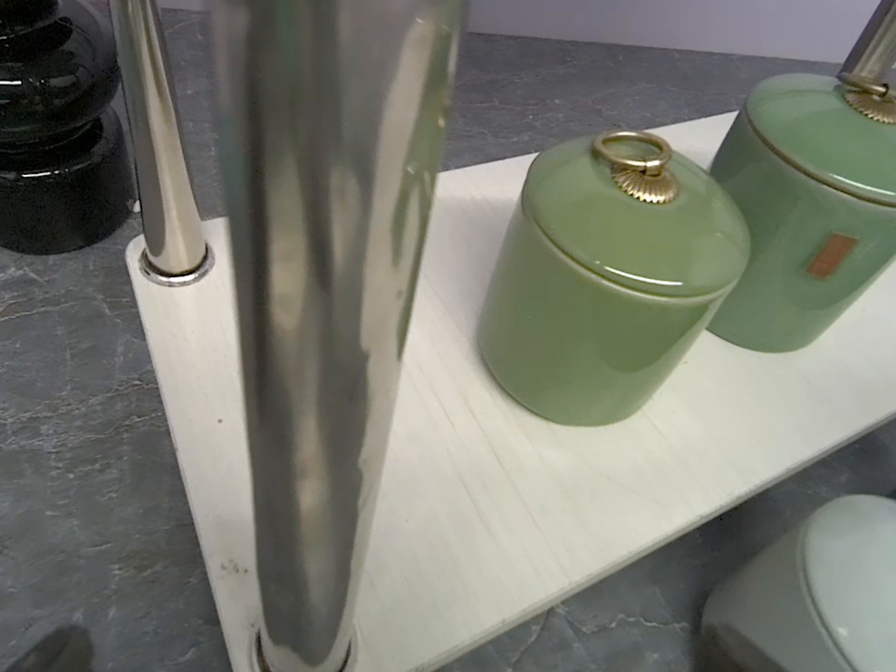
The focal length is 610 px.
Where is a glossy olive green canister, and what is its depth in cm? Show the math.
Location: (838, 181)
Opposite edges: (725, 137), (874, 279)
Size in pixels = √((874 − 725)² + (279 − 137)²) = 206 px
Physical size ≈ 7.7 cm
Depth = focal length × physical size ÷ size in pixels = 610 × 7.7 ÷ 206 = 22.8 cm
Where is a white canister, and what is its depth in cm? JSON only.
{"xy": [874, 600], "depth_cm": 18.3}
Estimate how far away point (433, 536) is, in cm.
20.1
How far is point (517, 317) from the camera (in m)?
0.214
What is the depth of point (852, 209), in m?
0.221
